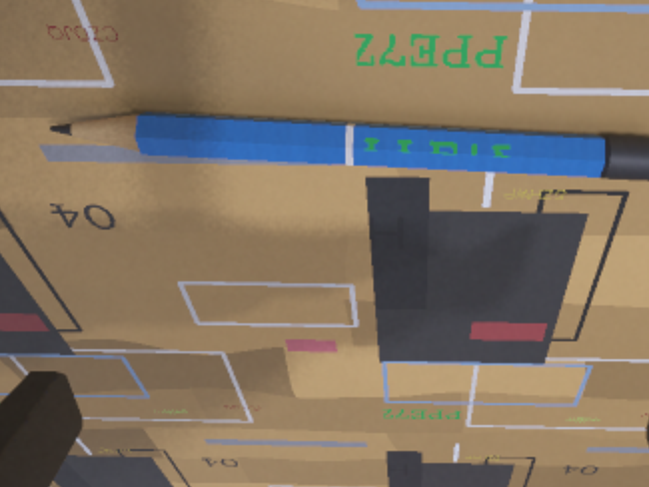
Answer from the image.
In this image, the depth of the pencil near [378, 144] is roughly 14.4 cm.
From where the picture was taken, the spot at [140, 482] is about 33.5 cm away.
Weighing the spot at [4, 216] against the spot at [52, 38] for camera distance, the nearer is the spot at [52, 38].
The spot at [518, 242] and the spot at [0, 380] differ in depth, and the closer of them is the spot at [518, 242].
The distance between the lens and the spot at [210, 78] is 14.7 cm.
A straight line from the spot at [4, 216] to the pencil near [378, 144] would be 10.7 cm long.
The segment joining the spot at [52, 38] and the spot at [518, 242] has a length of 11.8 cm.
